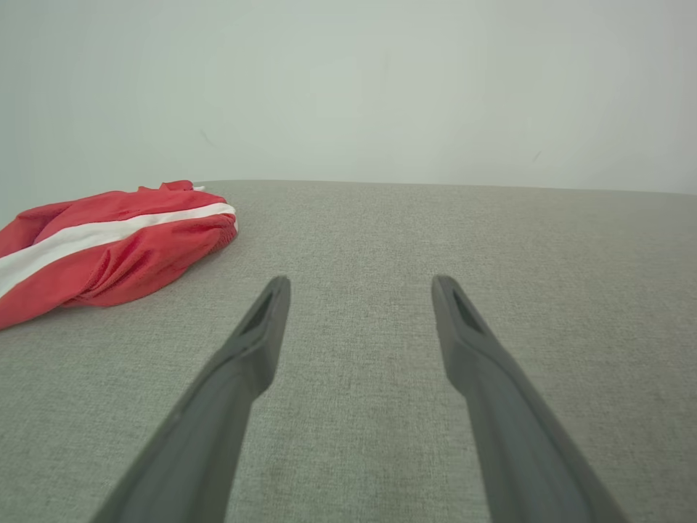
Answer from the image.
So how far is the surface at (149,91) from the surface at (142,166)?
From the surface at (149,91) to the surface at (142,166) it is 14.3 cm.
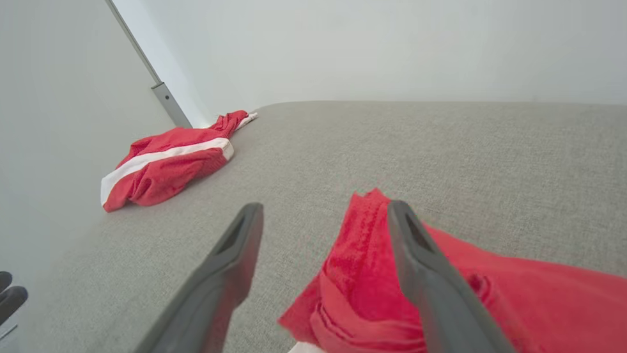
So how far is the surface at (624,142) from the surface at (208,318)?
From the surface at (624,142) to the surface at (208,318) it is 29.7 cm.
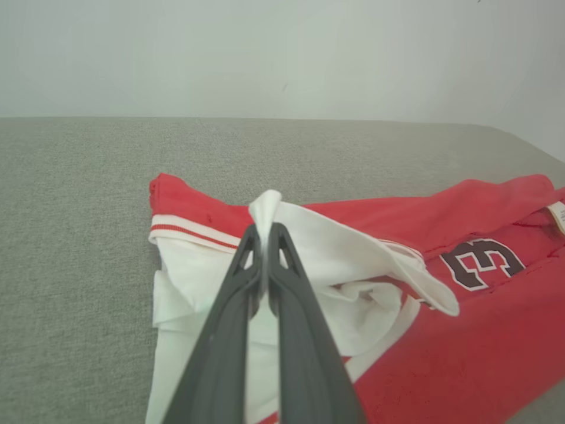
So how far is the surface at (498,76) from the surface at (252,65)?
From the surface at (498,76) to the surface at (252,65) it is 62.6 cm.
